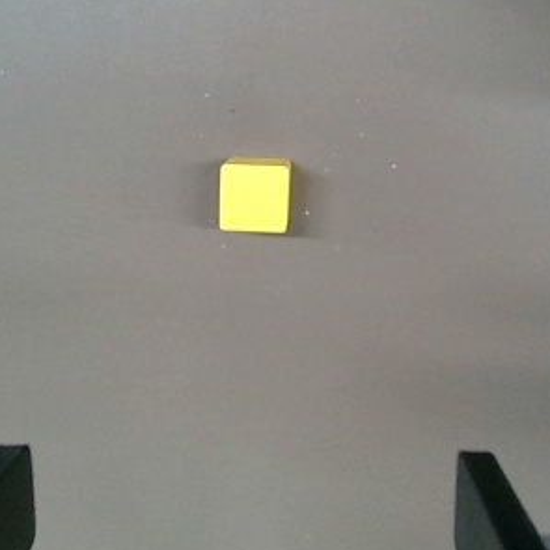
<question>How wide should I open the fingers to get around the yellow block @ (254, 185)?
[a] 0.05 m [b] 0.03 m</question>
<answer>a</answer>
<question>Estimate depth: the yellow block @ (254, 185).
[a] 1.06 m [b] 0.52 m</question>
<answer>b</answer>
